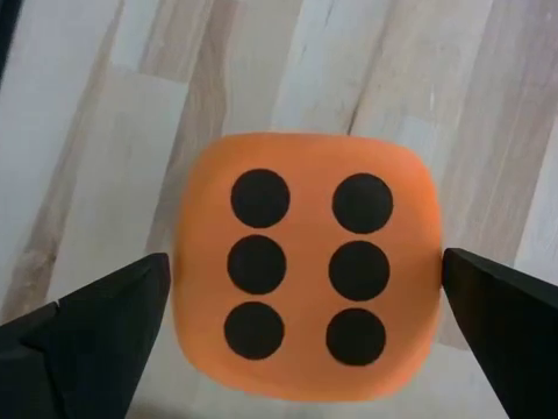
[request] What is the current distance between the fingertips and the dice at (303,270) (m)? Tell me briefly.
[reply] Straight-line range from the fingertips to the dice at (303,270): 0.004m.
